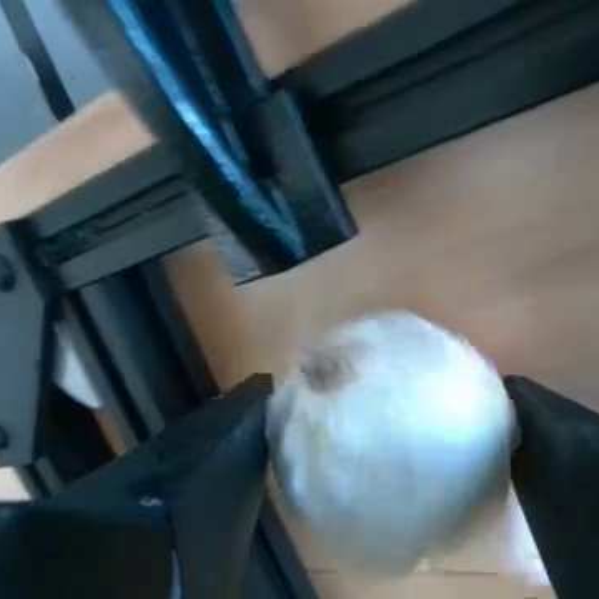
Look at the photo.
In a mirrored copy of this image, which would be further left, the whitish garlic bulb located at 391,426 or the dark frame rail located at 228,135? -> The whitish garlic bulb.
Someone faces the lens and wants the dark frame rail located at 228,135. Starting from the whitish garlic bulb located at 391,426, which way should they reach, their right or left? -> Right.
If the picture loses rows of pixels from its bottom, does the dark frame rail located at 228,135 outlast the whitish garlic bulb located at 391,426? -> Yes.
